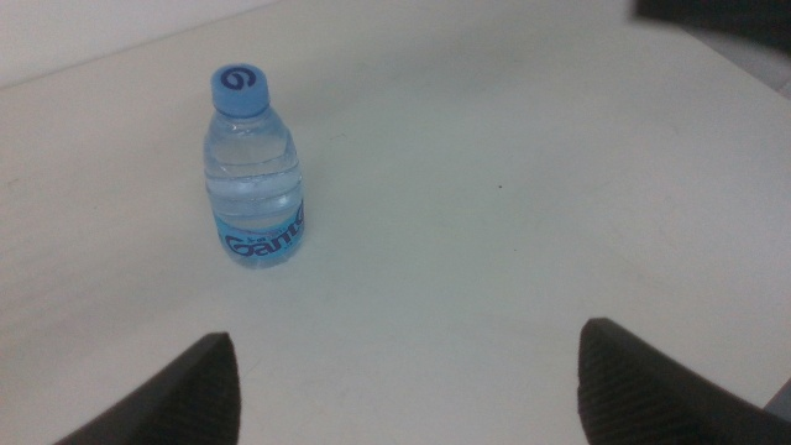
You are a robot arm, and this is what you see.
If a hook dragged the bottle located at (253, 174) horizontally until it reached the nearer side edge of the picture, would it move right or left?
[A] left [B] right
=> A
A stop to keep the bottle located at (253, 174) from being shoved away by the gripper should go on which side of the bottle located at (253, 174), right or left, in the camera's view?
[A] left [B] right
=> A
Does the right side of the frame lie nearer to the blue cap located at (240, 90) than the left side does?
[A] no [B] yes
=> A
